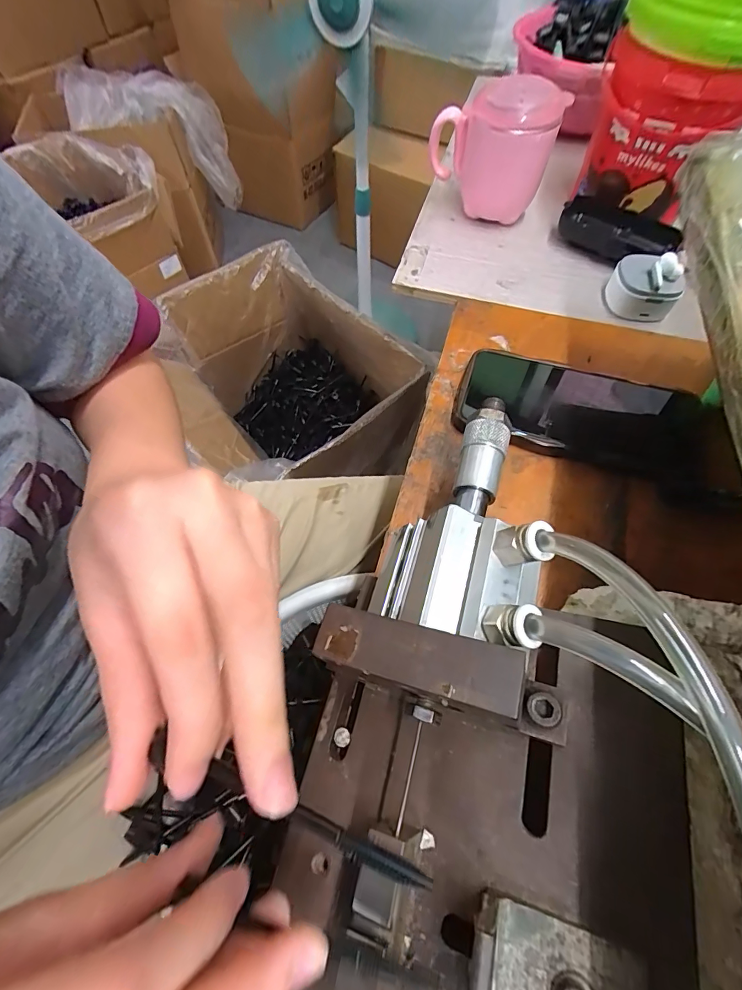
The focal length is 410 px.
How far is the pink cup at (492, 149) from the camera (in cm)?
39.6
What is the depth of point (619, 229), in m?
0.39
